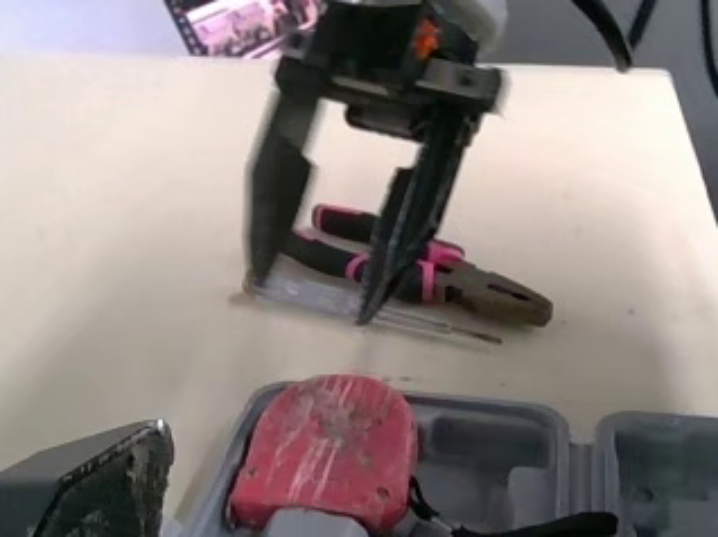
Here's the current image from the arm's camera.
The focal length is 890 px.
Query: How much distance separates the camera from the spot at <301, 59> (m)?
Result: I'd say 0.312 metres.
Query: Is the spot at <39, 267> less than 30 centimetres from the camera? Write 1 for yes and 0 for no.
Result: 0
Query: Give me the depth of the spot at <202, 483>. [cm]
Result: About 31.7 centimetres.
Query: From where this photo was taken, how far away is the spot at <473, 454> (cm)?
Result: Estimated at 31.2 centimetres.
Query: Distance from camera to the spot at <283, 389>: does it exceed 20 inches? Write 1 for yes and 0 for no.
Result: 0
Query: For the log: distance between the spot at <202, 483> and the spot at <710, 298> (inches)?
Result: Somewhere around 9.9 inches.
